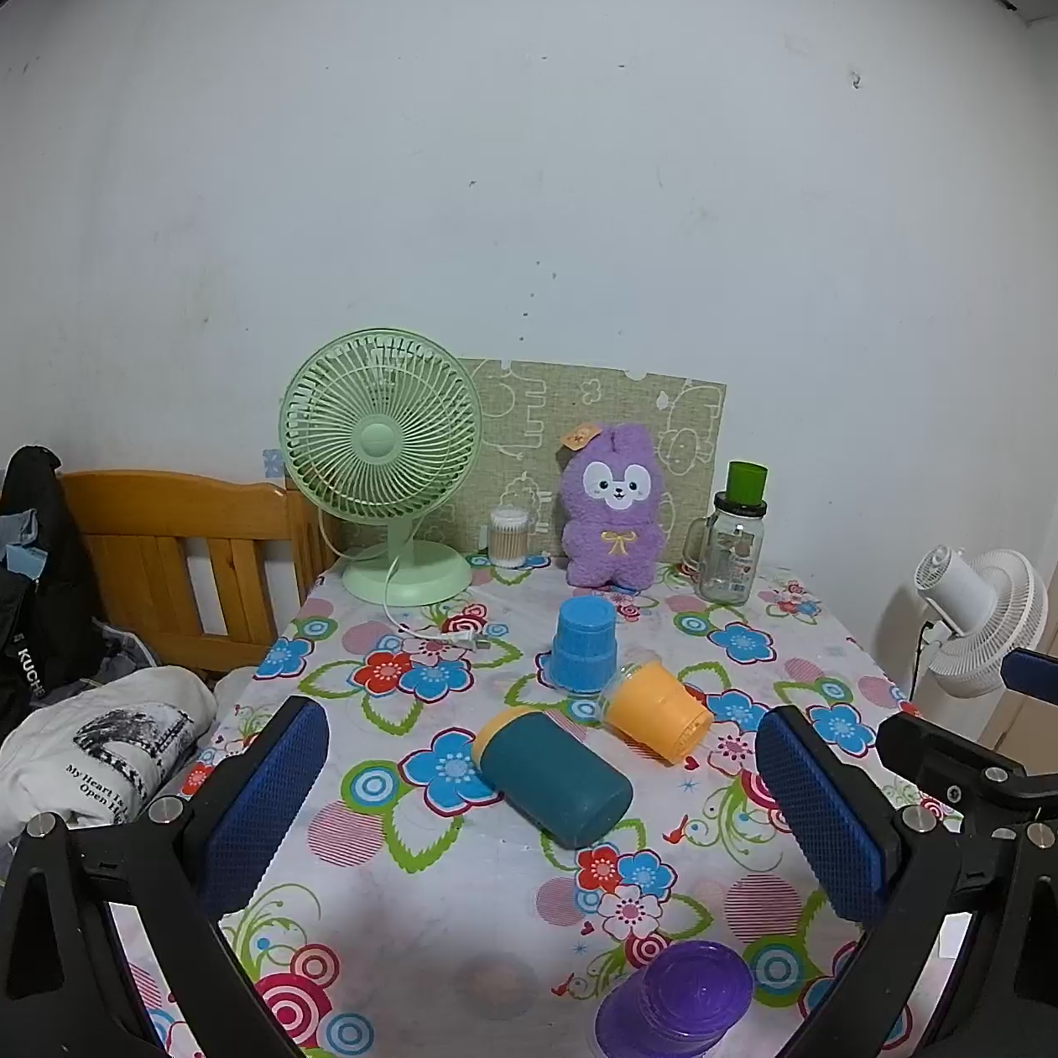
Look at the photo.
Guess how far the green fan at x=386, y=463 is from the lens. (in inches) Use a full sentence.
The range from the camera to the green fan at x=386, y=463 is 19.9 in.
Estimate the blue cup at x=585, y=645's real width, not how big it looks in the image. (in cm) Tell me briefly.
The width of the blue cup at x=585, y=645 is 6.2 cm.
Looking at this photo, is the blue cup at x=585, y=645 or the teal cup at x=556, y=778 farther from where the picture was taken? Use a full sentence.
Of the two, the blue cup at x=585, y=645 and the teal cup at x=556, y=778, the farther is the blue cup.
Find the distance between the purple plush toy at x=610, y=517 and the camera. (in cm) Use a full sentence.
The purple plush toy at x=610, y=517 has a depth from the camera of 66.7 cm.
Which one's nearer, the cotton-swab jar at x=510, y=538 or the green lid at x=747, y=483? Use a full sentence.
When the cotton-swab jar at x=510, y=538 and the green lid at x=747, y=483 are compared by distance to the camera, the closer is the green lid.
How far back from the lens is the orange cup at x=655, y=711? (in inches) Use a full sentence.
The estimated depth of the orange cup at x=655, y=711 from the camera is 15.3 in.
